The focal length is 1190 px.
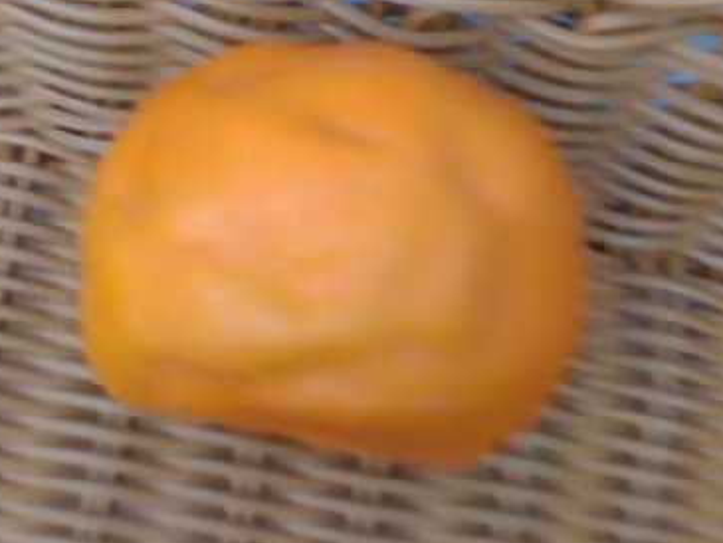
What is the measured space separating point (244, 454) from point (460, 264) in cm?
8.8

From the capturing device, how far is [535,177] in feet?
0.570

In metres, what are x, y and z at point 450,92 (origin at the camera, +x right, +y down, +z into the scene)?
(0.013, -0.026, 0.176)

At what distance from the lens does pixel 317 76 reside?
0.178 meters

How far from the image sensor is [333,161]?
0.170 meters

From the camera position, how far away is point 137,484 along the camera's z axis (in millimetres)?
236

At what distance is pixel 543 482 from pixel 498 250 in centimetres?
9.1

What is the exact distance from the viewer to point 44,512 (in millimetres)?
233

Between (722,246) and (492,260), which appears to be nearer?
(492,260)

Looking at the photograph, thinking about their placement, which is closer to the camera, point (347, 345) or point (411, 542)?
point (347, 345)

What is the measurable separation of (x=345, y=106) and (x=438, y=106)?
0.044ft

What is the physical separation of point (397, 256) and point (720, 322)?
0.112 meters

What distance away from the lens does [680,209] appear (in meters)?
0.238

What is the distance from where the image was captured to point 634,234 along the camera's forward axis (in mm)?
246

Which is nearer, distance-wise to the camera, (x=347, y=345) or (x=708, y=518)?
(x=347, y=345)

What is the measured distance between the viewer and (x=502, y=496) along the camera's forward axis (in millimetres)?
243

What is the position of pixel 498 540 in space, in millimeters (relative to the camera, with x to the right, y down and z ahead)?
(28, 55, 242)

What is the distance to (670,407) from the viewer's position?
9.82 inches

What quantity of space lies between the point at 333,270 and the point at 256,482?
0.277ft

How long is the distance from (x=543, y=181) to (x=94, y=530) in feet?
0.385

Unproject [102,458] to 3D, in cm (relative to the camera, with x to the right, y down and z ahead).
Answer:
(-5.1, 3.7, 23.5)
